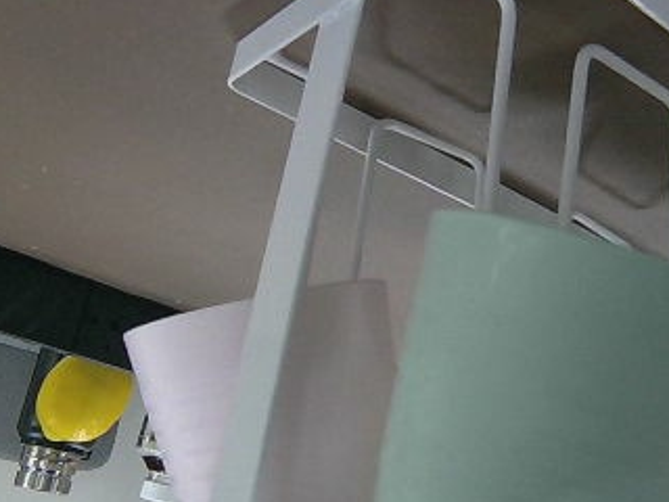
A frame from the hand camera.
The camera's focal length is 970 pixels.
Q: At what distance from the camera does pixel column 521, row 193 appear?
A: 37.0 cm, roughly.
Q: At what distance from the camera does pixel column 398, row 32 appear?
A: 28.4 cm, roughly.
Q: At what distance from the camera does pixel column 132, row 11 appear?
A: 30.6 cm, roughly.
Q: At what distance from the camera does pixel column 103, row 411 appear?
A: 80.9 cm, roughly.
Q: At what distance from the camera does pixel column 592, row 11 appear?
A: 25.2 cm, roughly.
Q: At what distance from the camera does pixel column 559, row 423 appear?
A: 16.4 cm, roughly.
